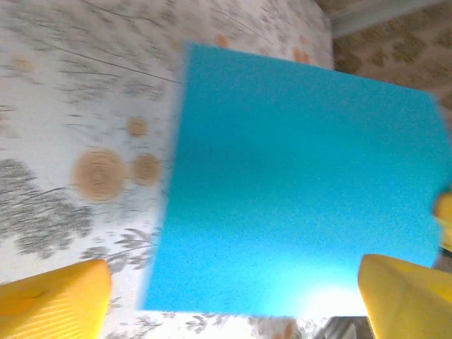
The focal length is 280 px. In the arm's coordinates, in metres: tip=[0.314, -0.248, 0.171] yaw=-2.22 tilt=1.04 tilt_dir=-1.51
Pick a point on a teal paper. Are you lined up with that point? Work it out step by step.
Teal paper: at (311, 169)
Spot straight below the gripper: (55, 242)
Offset right in the image ~ 0.080 m
Offset up in the image ~ 0.044 m
Image right, in the arm's axes = (cos(yaw), sin(yaw)) = (cos(-2.22), sin(-2.22)) = (-0.605, -0.797)
Image up, in the arm's axes = (-sin(yaw), cos(yaw)) = (0.797, -0.605)
Move = offset right * image right + offset up * image up = 0.080 * (-0.605, -0.797) + 0.044 * (0.797, -0.605) = (-0.013, -0.090) m
Target = tip + move = (0.314, -0.248) + (-0.013, -0.090) = (0.301, -0.338) m
Distance to move = sqrt((-0.013)**2 + (-0.090)**2) = 0.091 m
Lined up (within 0.02 m)? 0.091 >= 0.02, so no
